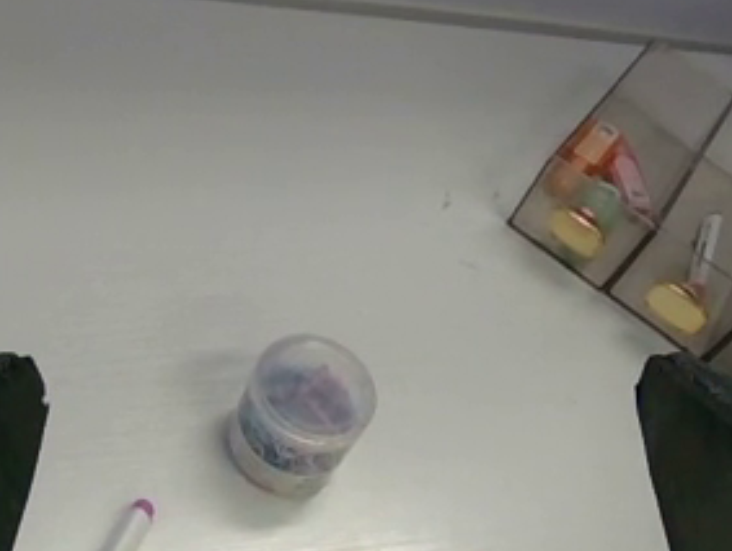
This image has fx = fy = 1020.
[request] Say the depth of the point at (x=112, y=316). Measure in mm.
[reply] 509mm
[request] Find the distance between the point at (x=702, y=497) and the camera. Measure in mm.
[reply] 123mm
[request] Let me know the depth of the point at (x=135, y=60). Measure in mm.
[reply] 636mm
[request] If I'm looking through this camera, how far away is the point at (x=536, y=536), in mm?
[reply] 523mm
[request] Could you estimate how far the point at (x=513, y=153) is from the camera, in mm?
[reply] 725mm
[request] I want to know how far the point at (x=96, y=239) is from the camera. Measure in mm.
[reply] 536mm
